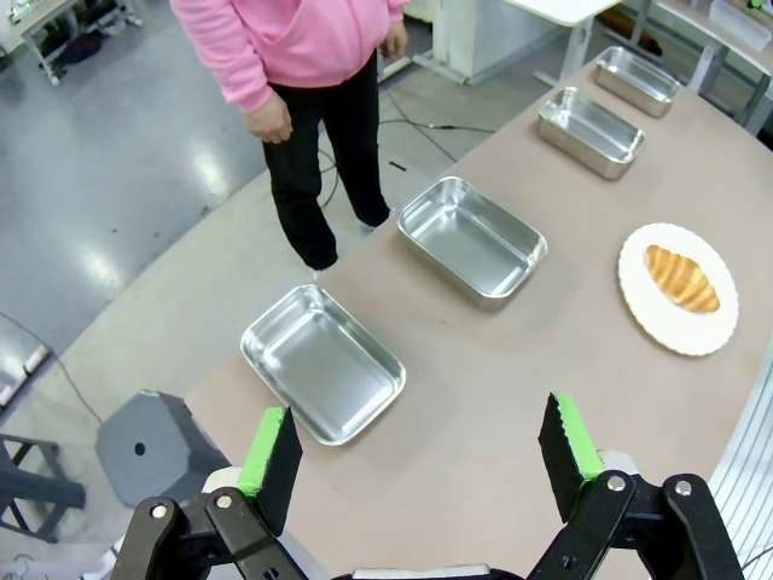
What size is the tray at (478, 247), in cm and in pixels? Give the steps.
Actual span ≈ 18.1 cm
Edge pixels: (422, 195), (522, 281)
Apparent span = sqrt((522 - 422)^2 + (281 - 195)^2) = 132 px
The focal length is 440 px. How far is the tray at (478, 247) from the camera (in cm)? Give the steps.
Distance from the camera = focal length * actual span / apparent span = 440 * 18.1 / 132 = 60.3 cm
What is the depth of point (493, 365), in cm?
53.6
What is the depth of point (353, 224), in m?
1.757
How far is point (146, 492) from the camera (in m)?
0.873
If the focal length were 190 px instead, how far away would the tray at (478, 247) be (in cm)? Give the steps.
Distance from the camera = focal length * actual span / apparent span = 190 * 18.1 / 132 = 26.1 cm
